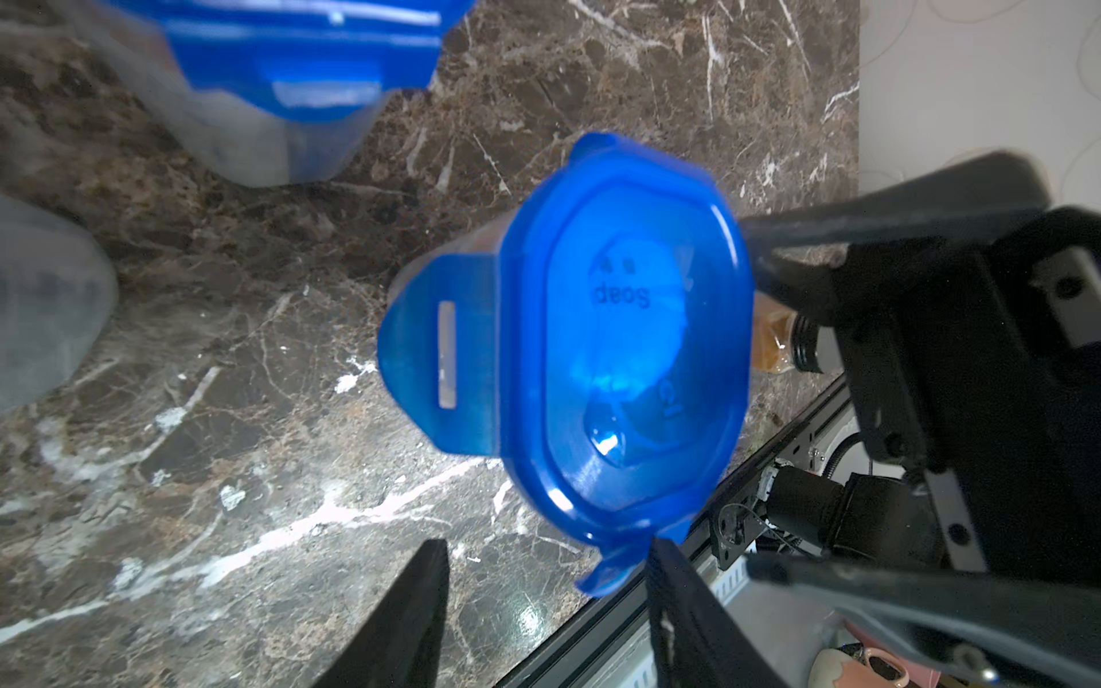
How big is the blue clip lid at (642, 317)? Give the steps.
Real size ≈ 7.8 cm
Edge pixels: (501, 455), (736, 226)
Apparent size = √((736 - 501)² + (455 - 226)²) = 328 px
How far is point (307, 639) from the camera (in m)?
0.192
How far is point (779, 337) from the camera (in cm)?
24.5
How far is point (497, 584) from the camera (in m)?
0.251
